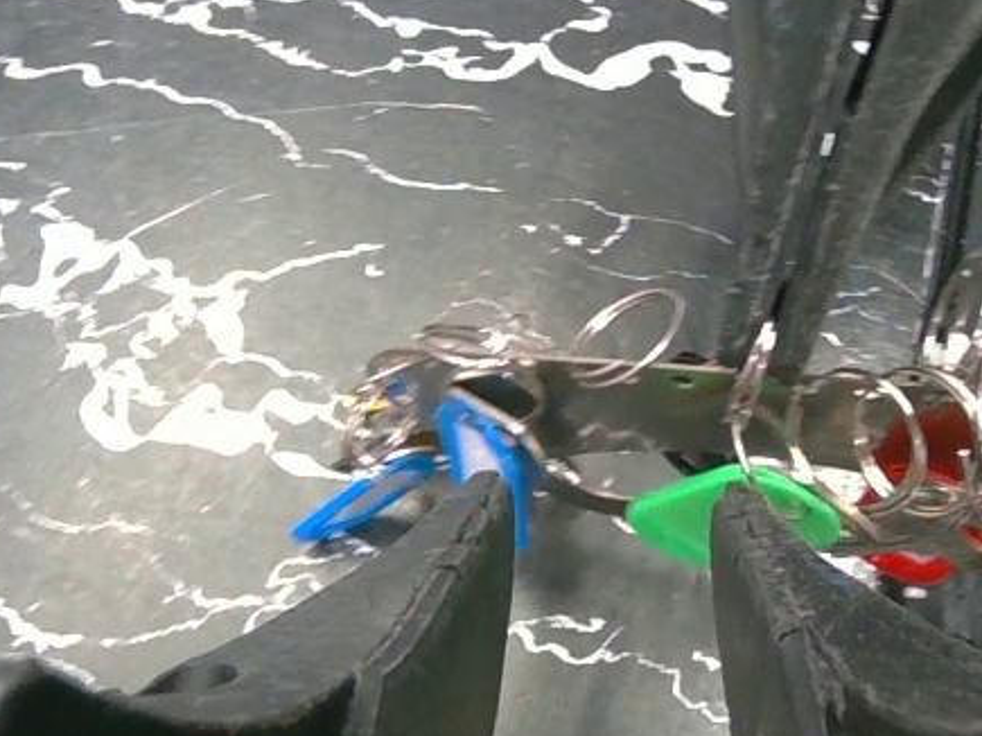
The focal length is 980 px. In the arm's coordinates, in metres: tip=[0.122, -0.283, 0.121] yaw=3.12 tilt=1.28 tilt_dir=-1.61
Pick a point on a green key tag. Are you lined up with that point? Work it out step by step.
Green key tag: at (671, 515)
Spot straight below the gripper: (585, 610)
Error right in the image: about 0.011 m
Error up in the image: about 0.001 m
Image right, in the arm's axes = (cos(yaw), sin(yaw)) = (cos(3.12), sin(3.12)) = (-1.000, 0.022)
Image up, in the arm's axes = (-sin(yaw), cos(yaw)) = (-0.022, -1.000)
Move = error right * image right + error up * image up = 0.011 * (-1.000, 0.022) + 0.001 * (-0.022, -1.000) = (-0.011, -0.001) m
New position = tip + move = (0.122, -0.283) + (-0.011, -0.001) = (0.111, -0.284) m
Length of the move = sqrt((-0.011)^2 + (-0.001)^2) = 0.011 m
Lined up (within 0.02 m)? 0.011 < 0.02, so yes
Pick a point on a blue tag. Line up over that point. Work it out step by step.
Blue tag: at (477, 441)
Spot straight below the gripper: (585, 610)
Error right in the image: about -0.023 m
Error up in the image: about 0.017 m
Image right, in the arm's axes = (cos(yaw), sin(yaw)) = (cos(3.12), sin(3.12)) = (-1.000, 0.022)
Image up, in the arm's axes = (-sin(yaw), cos(yaw)) = (-0.022, -1.000)
Move = error right * image right + error up * image up = -0.023 * (-1.000, 0.022) + 0.017 * (-0.022, -1.000) = (0.023, -0.018) m
New position = tip + move = (0.122, -0.283) + (0.023, -0.018) = (0.145, -0.301) m
Length of the move = sqrt(0.023^2 + (-0.018)^2) = 0.029 m
Lined up already (within 0.02 m)? 0.029 >= 0.02, so no
